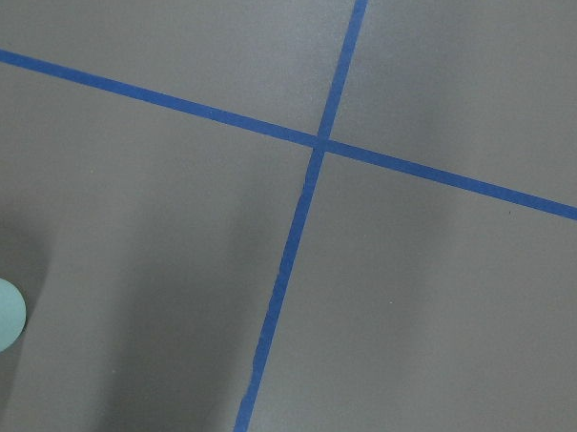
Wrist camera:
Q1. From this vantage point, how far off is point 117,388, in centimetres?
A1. Roughly 33.0cm

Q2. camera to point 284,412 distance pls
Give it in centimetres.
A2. Roughly 33.2cm

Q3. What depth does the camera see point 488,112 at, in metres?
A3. Roughly 0.363m

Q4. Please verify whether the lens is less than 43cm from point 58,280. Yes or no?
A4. Yes

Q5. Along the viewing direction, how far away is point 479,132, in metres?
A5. Roughly 0.361m

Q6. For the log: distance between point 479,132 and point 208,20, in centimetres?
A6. Roughly 24.2cm

